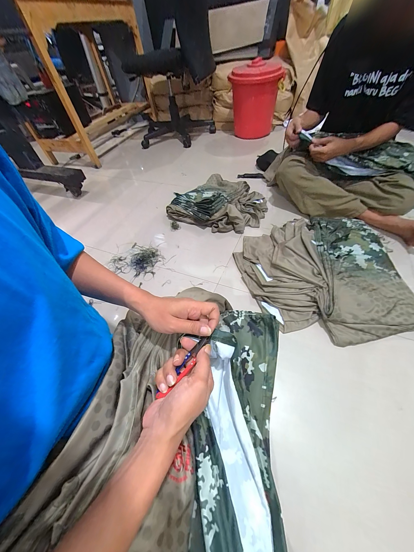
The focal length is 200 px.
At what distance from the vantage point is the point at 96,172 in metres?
1.333

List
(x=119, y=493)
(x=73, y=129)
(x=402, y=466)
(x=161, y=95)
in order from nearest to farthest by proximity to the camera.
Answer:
1. (x=119, y=493)
2. (x=402, y=466)
3. (x=73, y=129)
4. (x=161, y=95)

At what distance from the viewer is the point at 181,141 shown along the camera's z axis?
147.8 centimetres

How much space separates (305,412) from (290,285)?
1.072ft

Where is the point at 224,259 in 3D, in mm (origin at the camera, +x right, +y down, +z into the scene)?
(67, -63, 763)

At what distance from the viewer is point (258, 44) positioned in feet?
4.043

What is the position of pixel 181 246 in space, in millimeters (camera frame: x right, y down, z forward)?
(-109, -122, 837)

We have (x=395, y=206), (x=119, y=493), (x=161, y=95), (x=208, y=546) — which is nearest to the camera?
(x=119, y=493)

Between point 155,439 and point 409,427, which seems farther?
point 409,427

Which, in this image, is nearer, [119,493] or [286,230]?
[119,493]

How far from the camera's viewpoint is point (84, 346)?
0.279 m

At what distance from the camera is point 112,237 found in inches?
36.74

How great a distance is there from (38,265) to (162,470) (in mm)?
272

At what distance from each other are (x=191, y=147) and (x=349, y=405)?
1.622 metres

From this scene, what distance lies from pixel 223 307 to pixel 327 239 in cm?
46.6

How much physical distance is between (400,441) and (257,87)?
175.3cm

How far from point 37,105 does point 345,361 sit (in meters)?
1.944

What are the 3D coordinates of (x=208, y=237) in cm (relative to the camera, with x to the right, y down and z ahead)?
(0.6, -16.5, 85.9)

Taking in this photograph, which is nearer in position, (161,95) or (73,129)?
(73,129)

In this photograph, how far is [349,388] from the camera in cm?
48.7

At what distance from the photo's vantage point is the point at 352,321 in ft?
1.774

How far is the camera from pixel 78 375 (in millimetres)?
260

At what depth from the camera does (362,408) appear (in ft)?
1.499
